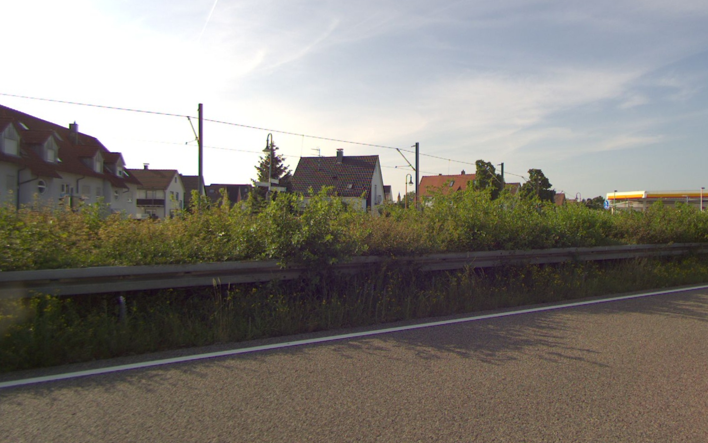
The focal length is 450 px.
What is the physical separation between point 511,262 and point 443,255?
4.94 feet

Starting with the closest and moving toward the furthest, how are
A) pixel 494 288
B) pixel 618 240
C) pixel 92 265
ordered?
pixel 92 265, pixel 494 288, pixel 618 240

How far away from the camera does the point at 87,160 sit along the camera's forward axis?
48.6m

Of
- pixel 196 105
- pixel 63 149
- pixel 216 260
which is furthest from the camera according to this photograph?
pixel 63 149

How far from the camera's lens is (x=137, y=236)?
21.5 feet

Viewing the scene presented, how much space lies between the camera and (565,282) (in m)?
7.87

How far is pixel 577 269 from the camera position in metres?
8.23

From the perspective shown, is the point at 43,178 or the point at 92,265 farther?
the point at 43,178

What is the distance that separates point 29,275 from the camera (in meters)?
4.86

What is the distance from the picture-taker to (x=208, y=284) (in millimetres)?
6147

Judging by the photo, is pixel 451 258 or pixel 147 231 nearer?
pixel 147 231

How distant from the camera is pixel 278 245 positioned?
20.2 feet

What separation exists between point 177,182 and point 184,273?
76.8 m

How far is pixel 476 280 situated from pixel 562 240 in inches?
92.8

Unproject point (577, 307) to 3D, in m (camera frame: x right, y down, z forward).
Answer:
(3.42, 1.26, 6.71)

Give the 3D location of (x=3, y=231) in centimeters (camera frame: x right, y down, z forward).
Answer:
(-454, 12, 608)

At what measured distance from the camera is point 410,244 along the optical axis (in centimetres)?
703

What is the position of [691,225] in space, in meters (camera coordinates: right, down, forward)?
(8.36, 0.10, 10.63)

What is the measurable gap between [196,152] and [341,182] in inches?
1102

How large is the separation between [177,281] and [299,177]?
153ft

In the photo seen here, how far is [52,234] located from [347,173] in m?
45.2

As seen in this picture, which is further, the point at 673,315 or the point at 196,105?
the point at 196,105

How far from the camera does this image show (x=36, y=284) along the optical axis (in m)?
4.94
